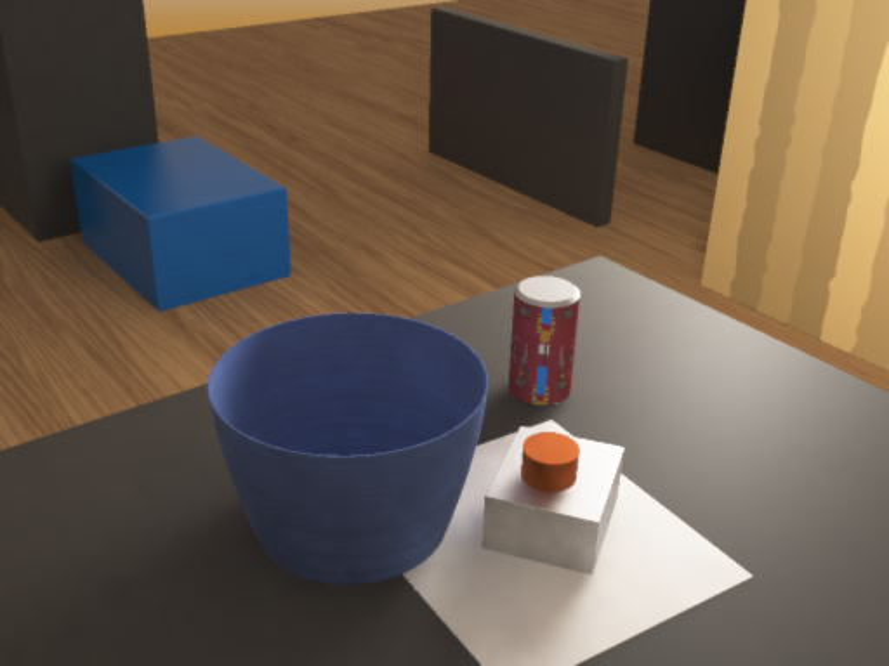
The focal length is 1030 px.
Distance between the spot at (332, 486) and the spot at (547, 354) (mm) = 354 millimeters
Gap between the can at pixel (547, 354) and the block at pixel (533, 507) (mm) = 120 millimeters
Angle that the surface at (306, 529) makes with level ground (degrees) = 77°
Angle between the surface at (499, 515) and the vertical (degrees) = 0°
